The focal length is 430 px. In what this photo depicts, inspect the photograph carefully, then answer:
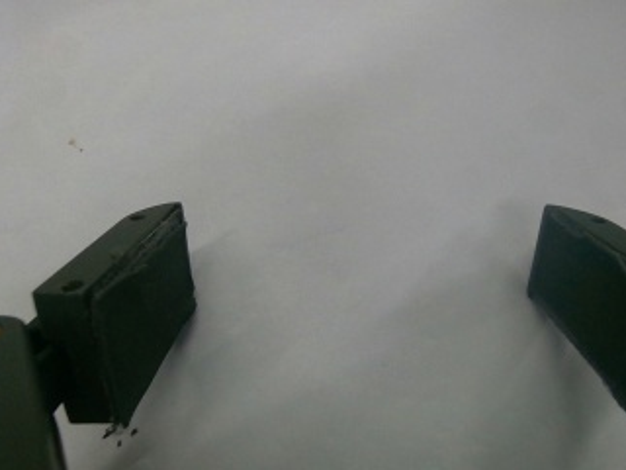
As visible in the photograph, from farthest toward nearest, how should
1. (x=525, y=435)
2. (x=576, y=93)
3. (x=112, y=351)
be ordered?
(x=576, y=93), (x=525, y=435), (x=112, y=351)

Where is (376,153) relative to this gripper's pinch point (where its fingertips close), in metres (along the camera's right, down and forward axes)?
(0.002, -0.025, 0.007)

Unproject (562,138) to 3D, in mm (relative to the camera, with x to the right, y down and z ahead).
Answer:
(72, -28, 119)

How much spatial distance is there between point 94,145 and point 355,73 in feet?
0.256

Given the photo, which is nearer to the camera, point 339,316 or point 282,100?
point 339,316

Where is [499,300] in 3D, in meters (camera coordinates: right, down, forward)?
(0.045, 0.016, 0.100)

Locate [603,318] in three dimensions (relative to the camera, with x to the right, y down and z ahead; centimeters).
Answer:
(5.1, 1.5, 7.1)

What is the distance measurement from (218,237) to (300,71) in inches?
2.32

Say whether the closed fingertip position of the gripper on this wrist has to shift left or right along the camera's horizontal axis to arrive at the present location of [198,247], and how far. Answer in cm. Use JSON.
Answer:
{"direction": "left", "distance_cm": 4.4}

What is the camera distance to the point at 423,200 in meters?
0.112

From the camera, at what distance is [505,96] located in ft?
0.410

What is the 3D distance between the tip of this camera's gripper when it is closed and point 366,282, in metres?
0.013

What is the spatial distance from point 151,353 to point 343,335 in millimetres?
41

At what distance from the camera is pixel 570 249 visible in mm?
79

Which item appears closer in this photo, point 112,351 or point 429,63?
point 112,351

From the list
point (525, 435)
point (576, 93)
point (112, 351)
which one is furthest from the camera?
point (576, 93)

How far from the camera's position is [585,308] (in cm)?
7.6

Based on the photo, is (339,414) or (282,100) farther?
(282,100)

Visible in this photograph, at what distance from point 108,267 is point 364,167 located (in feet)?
0.233

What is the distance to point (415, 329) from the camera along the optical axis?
98mm

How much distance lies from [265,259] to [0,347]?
2.23 inches

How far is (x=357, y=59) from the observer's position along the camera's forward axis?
13.2 centimetres

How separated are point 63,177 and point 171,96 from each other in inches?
1.46

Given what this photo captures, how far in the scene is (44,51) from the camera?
13.6 cm

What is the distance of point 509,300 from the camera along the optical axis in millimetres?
100

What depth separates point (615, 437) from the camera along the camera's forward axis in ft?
0.287

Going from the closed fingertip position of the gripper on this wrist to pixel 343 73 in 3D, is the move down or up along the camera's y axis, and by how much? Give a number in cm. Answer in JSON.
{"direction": "up", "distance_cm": 5.2}
